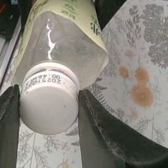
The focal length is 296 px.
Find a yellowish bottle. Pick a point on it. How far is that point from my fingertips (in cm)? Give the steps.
Where the fingertips would meet: pixel (49, 95), depth ≈ 14.9 cm
Yellowish bottle: pixel (63, 25), depth ≈ 17.6 cm
Forward = object depth − fingertip depth = 17.6 − 14.9 = 2.7 cm
Right of the fingertips ≈ 0.8 cm
Down from the fingertips ≈ -3.8 cm
Straight-line distance = √(forward² + right² + down²) = √(2.7² + 0.8² + (-3.8)²) = 4.7 cm
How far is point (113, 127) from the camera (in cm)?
9.3
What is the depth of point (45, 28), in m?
0.18
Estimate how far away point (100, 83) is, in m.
0.55
